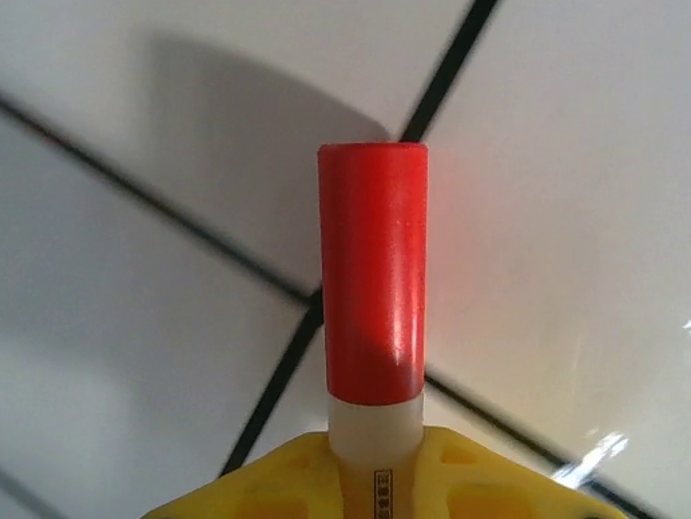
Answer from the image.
Which of these is closer to the viewer: the point at 575,134 or the point at 433,423?

Should be the point at 575,134.

From this vantage point, how far off is the point at 308,442?

Depth: 8.5 cm.

Estimate the distance from the camera to the point at 679,167.

7.5 cm, roughly.

Depth reading at the point at 531,439?

9.3 cm or so.

How far off is the point at 575,134 from the point at 679,167?

About 1.5 cm apart.

Please report the distance between the lens and the point at 161,266.

Maybe 11.0 cm.

Estimate how far from the lens the point at 540,357 is.

That's 8.9 cm.

